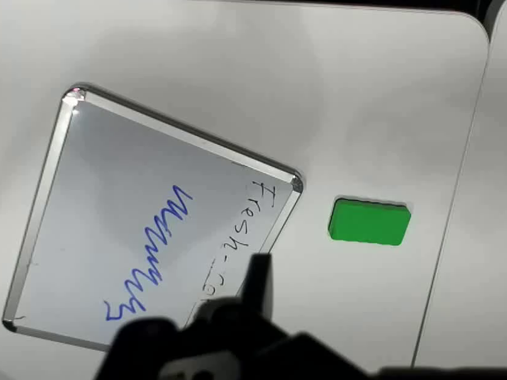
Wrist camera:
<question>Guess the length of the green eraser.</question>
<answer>4.3 in</answer>
